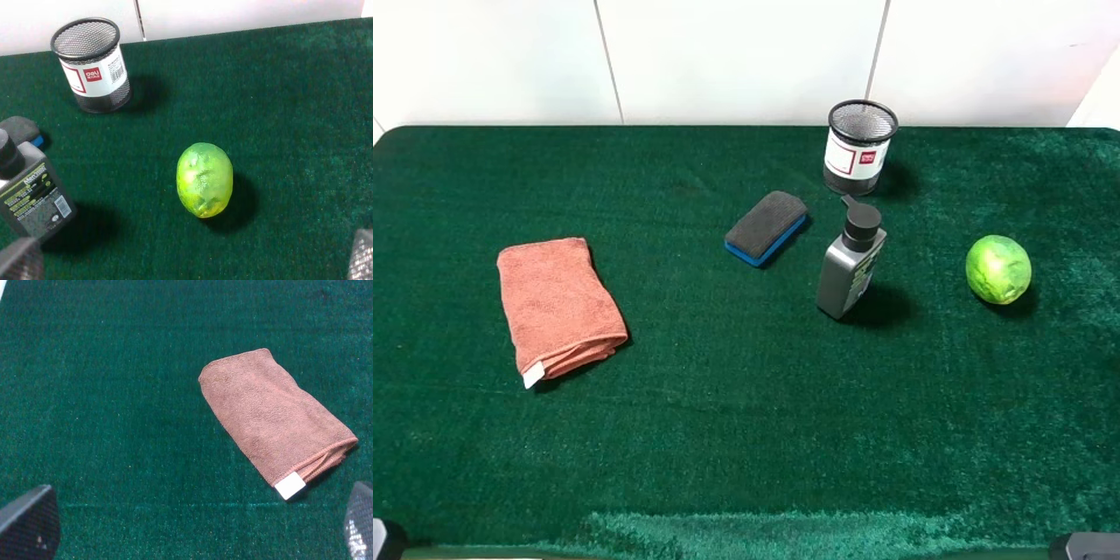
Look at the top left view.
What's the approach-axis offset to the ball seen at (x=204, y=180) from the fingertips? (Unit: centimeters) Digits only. 25.7
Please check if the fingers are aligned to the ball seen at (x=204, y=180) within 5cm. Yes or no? No
